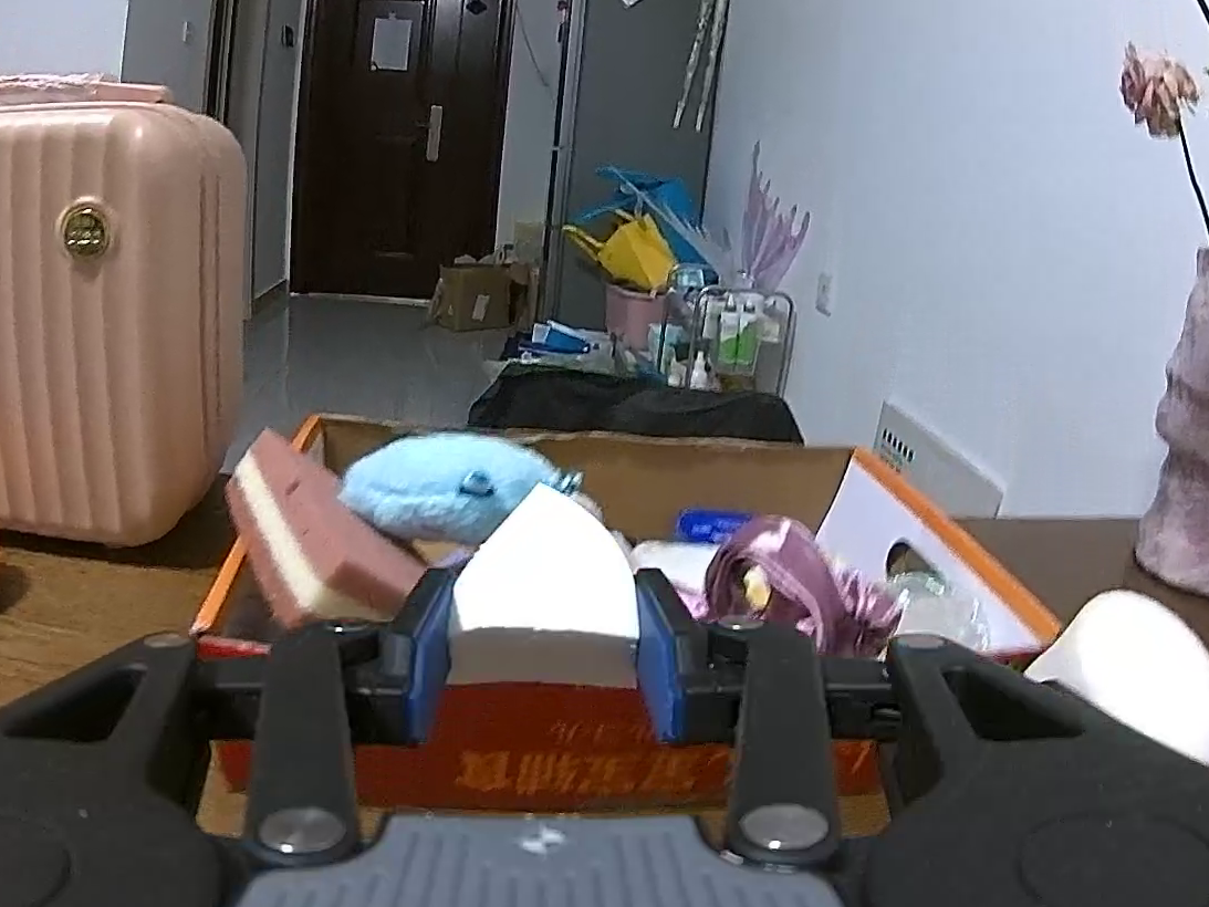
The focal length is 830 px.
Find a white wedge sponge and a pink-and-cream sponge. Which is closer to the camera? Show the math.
White wedge sponge: at (541, 587), depth ≈ 12.8 cm
Pink-and-cream sponge: at (314, 543), depth ≈ 25.9 cm
Compare the depths: 12.8 < 25.9
Closer to the camera: white wedge sponge
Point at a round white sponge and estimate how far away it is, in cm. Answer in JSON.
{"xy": [1144, 676], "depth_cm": 15.7}
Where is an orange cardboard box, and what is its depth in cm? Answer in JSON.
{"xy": [552, 764], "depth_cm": 26.6}
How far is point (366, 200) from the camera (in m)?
4.650
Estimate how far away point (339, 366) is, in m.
3.420
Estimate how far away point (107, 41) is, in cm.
222.4
